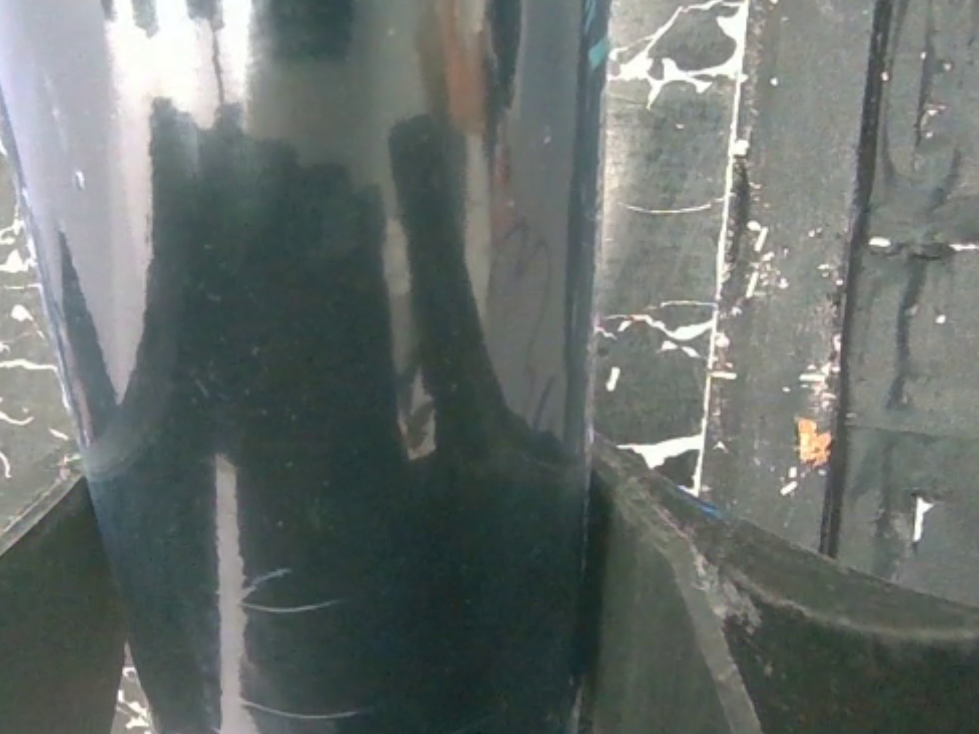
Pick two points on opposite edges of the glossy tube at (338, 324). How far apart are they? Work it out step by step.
Physical size ≈ 5.4 cm
Edges: (51, 324), (590, 324)
Size in pixels = 590 - 51 = 539 px
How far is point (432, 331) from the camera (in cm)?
7.8
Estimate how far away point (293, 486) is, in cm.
8.3
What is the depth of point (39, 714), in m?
0.10
